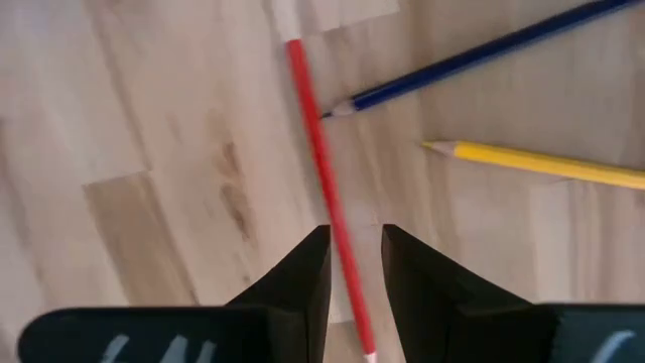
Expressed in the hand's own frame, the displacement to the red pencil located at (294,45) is 1.0 inches left, 2.4 inches up and 2.5 inches forward.
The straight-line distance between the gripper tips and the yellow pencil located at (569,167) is 4.3 inches.
